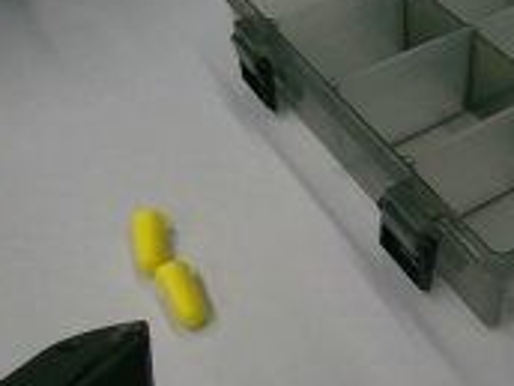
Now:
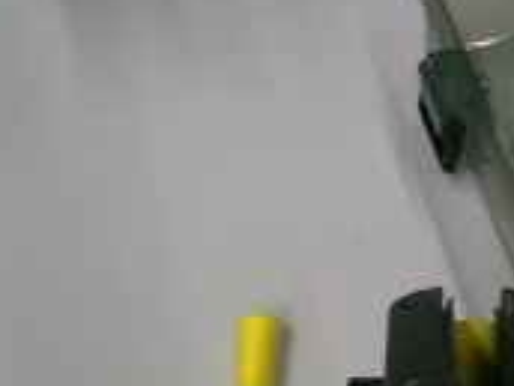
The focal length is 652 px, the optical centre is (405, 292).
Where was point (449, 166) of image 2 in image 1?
[271, 102]
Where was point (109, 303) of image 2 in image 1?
[21, 242]
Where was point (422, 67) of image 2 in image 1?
[235, 37]
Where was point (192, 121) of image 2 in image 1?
[73, 121]
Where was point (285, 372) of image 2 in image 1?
[171, 253]
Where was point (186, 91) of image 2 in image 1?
[66, 105]
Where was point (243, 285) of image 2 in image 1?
[130, 208]
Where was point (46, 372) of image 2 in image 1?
out of view
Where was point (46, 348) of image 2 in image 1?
out of view
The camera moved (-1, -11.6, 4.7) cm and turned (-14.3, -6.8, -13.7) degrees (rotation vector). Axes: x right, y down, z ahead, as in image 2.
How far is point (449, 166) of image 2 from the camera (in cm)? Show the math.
Same point in image 1: (271, 102)
Lens distortion: small
With the camera's turn undone = (271, 102) rotated by (14.3, 6.8, 13.7) degrees = (413, -108)
Shift in y = -108 - 166 = -274 px
Pixels from centre = -108 - 292 = -400 px
Depth = (focal length * move down - pixels from centre * move ahead) / shift = (652 * (-11.6) - (-400) * 4.7) / (-274) = (-7563.2 - (-1880)) / (-274) = -5683.2 / (-274) = 20.7 cm
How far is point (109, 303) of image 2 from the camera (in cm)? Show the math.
Same point in image 1: (21, 242)
Lens distortion: small
With the camera's turn undone = (21, 242) rotated by (14.3, 6.8, 13.7) degrees = (139, -2)
Shift in y = -2 - 303 = -305 px
Pixels from centre = -2 - 292 = -294 px
Depth = (focal length * move down - pixels from centre * move ahead) / shift = (652 * (-11.6) - (-294) * 4.7) / (-305) = (-7563.2 - (-1381.8)) / (-305) = -6181.4 / (-305) = 20.3 cm
